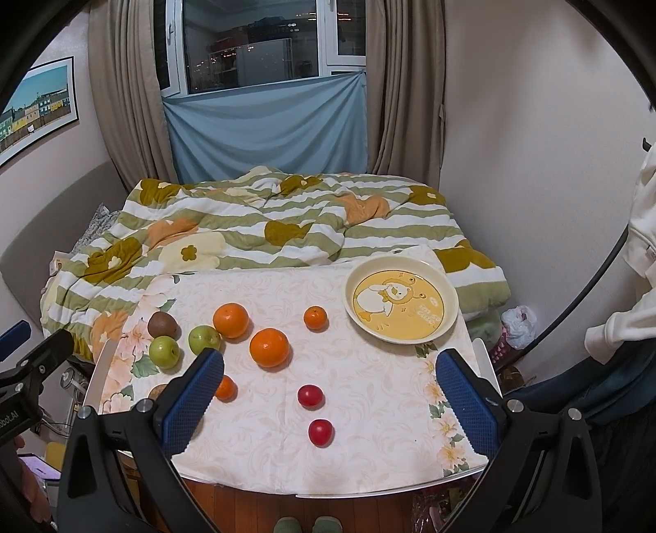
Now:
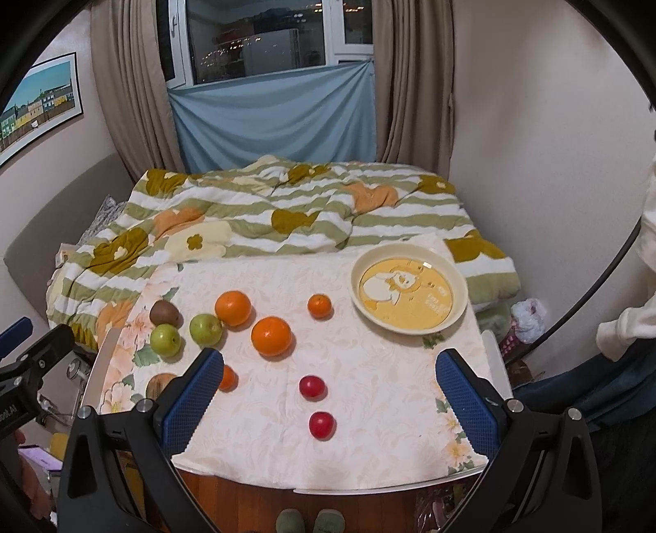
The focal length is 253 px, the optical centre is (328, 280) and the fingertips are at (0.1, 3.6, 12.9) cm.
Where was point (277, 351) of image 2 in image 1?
[275, 363]
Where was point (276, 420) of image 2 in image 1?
[275, 429]
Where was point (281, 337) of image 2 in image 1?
[279, 348]
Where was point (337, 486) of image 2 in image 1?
[337, 491]
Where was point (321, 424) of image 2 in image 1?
[320, 432]
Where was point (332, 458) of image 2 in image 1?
[331, 464]
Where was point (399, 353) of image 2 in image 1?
[394, 362]
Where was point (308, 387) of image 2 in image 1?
[306, 396]
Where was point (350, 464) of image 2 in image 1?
[349, 469]
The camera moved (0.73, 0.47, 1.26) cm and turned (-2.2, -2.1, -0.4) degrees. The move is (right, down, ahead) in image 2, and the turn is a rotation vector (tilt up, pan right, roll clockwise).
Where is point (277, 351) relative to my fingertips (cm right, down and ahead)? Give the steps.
Match in image 1: (275, 363)
Lens distortion: small
Corrected for the turn = (275, 363) rotated by (2.2, 2.1, 0.4) degrees = (285, 352)
Shift in x = 285 - 277 = 8 px, too small to triangulate
Estimated depth ≈ 32.9 cm
Right of the camera ≈ -6.9 cm
Down from the camera ≈ 9.7 cm
From the fingertips = (right, down, depth) - fingertips = (-6.9, 9.7, 32.9) - (0.1, 3.6, 12.9) = (-7.0, 6.1, 20.0) cm
Is that point where the fingertips would close? no
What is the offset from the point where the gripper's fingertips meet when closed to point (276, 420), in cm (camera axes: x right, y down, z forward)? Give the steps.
Match in image 1: (275, 429)
Lens distortion: too large to triangulate
Estimated depth ≈ 28.0 cm
Right of the camera ≈ -6.7 cm
Down from the camera ≈ 17.8 cm
From the fingertips = (right, down, depth) - fingertips = (-6.7, 17.8, 28.0) - (0.1, 3.6, 12.9) = (-6.8, 14.2, 15.1) cm
Is that point where the fingertips would close? no
